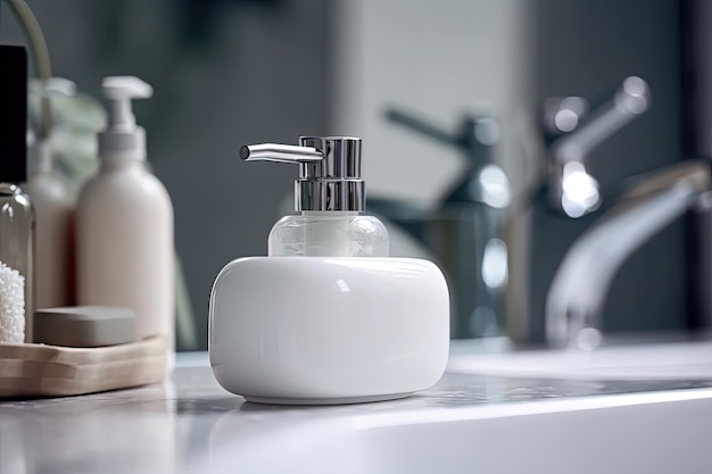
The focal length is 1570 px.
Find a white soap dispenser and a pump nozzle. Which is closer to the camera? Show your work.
White soap dispenser: at (126, 222), depth ≈ 89.3 cm
Pump nozzle: at (320, 171), depth ≈ 74.3 cm
Depths: 74.3 < 89.3
Closer to the camera: pump nozzle
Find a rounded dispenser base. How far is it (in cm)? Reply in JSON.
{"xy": [329, 327], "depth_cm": 70.2}
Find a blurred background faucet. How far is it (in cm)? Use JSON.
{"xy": [463, 224], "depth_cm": 120.3}
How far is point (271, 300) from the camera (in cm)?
70.3
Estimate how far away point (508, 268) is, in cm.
123.7
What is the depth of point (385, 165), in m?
1.247
